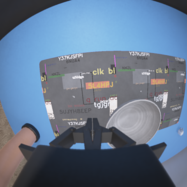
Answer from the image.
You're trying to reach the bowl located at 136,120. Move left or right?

Should be right.

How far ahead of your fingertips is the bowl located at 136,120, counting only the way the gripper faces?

The bowl located at 136,120: 13.6 centimetres.

